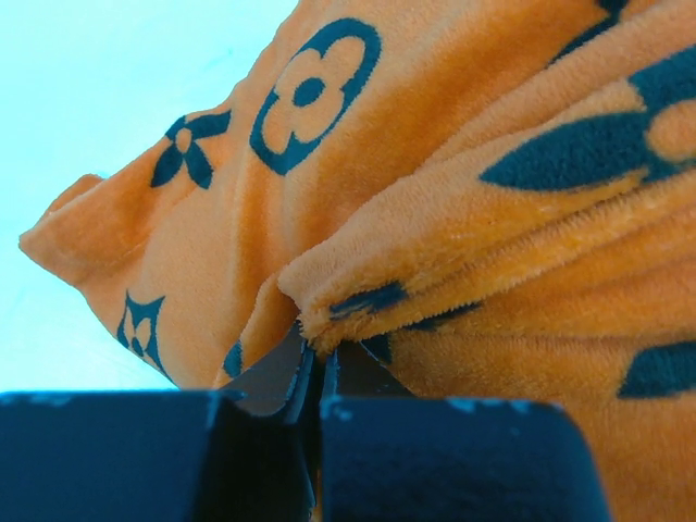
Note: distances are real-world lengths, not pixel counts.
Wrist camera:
Find the distance between point x=36, y=22 and point x=236, y=290.
0.216 m
what is distance of point x=269, y=337 to the camera
0.135 m
What distance separates point x=36, y=22 from the camera?
0.242 m
